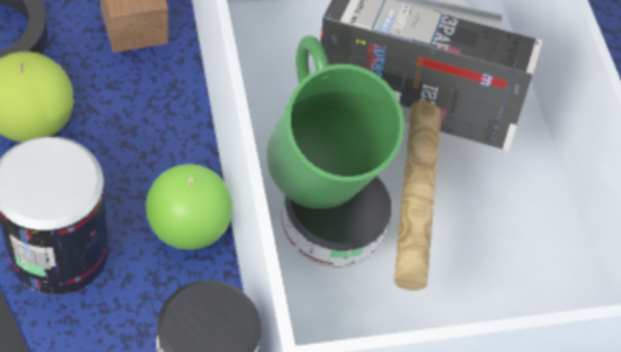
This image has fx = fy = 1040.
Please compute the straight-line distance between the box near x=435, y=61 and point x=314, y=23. 195 mm
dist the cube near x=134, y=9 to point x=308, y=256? 256 mm
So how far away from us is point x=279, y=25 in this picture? 943 mm
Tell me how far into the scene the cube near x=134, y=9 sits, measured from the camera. 873 mm
